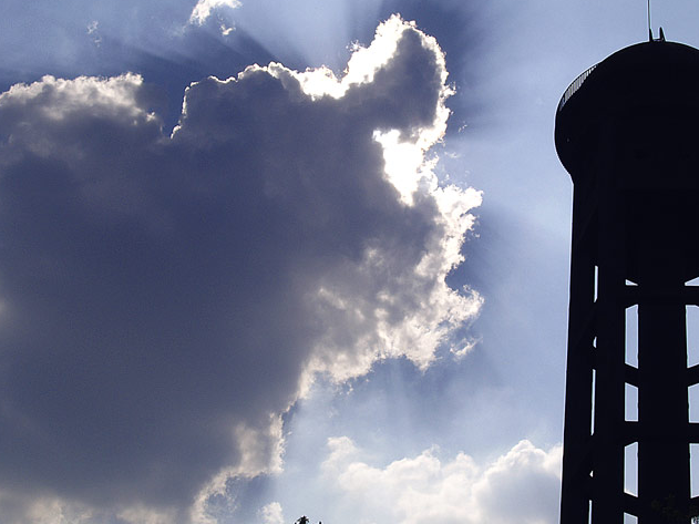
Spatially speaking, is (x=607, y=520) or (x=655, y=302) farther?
(x=655, y=302)

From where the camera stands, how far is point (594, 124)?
36.8 m

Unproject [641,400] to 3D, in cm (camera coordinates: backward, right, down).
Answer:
(-3523, 1114, 527)

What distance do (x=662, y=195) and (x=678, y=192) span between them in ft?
2.58

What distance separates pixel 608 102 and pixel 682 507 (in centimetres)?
1539

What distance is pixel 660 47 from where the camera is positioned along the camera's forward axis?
36255 millimetres

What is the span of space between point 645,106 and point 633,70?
1615 millimetres

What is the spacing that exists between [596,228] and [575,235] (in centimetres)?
188

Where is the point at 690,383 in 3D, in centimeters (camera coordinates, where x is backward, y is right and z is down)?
(-3498, 1293, 462)

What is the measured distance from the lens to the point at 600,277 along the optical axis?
3374cm

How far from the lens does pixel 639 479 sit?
3433cm

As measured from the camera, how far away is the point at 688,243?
3656 centimetres

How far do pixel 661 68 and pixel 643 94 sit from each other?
4.30 ft

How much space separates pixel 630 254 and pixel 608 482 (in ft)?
35.2

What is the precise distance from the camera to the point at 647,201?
35479mm

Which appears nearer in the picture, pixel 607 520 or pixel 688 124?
pixel 607 520

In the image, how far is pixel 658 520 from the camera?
33113 millimetres

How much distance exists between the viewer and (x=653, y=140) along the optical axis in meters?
35.0

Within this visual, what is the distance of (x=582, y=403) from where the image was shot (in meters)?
33.8

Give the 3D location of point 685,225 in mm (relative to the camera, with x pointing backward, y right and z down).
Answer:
(-36189, 13183, -1437)
